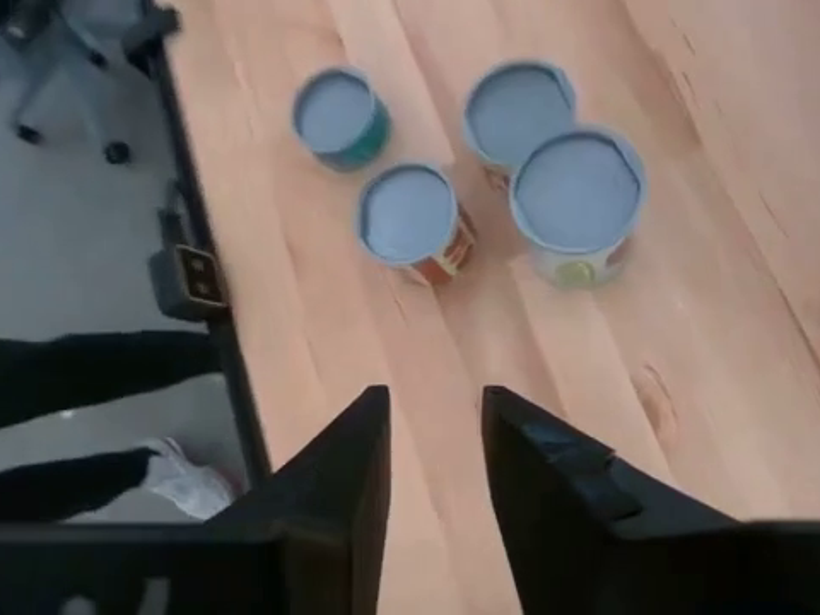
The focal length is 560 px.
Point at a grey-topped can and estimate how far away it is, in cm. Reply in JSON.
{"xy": [521, 101], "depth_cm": 31.7}
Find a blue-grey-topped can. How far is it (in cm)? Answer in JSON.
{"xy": [339, 111], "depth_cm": 38.7}
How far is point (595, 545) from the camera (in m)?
0.062
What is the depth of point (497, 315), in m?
0.353
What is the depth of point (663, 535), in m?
0.054
